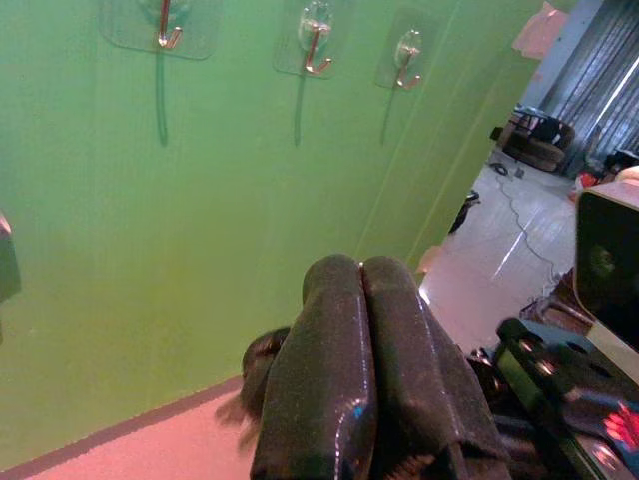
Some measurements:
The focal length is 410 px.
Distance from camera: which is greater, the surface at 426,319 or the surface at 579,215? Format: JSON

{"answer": "surface at 579,215"}

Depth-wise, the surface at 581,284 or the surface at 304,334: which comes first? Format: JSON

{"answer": "surface at 304,334"}

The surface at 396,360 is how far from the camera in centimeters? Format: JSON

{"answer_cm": 6.2}

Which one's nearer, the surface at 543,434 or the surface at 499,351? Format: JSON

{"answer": "surface at 543,434"}

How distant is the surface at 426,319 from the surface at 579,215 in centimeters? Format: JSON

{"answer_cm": 7.1}

